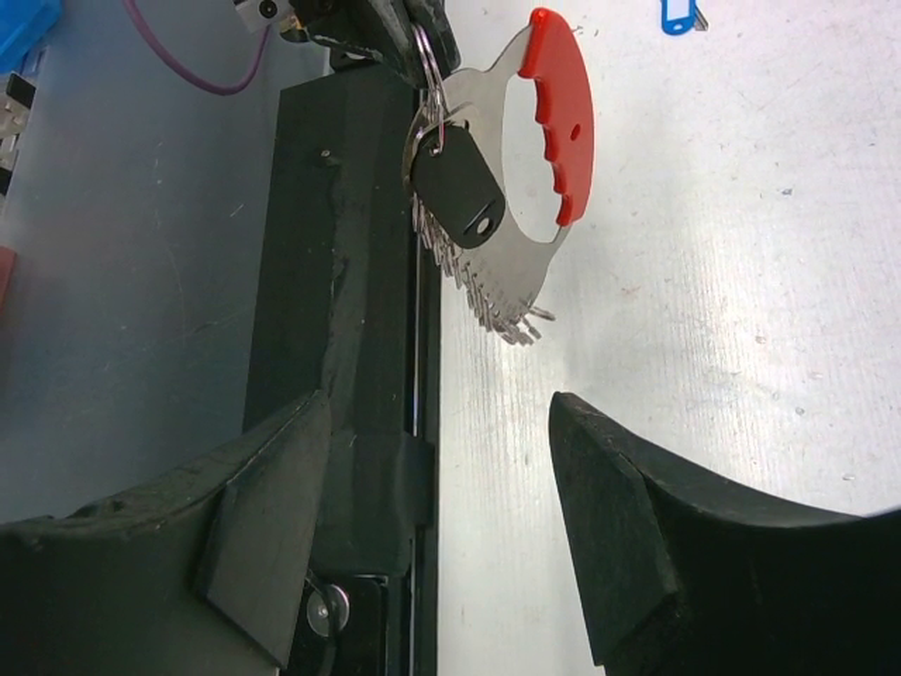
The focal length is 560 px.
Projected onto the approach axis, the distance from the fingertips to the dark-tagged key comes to 59 mm.
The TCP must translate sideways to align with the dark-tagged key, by 3 mm right.
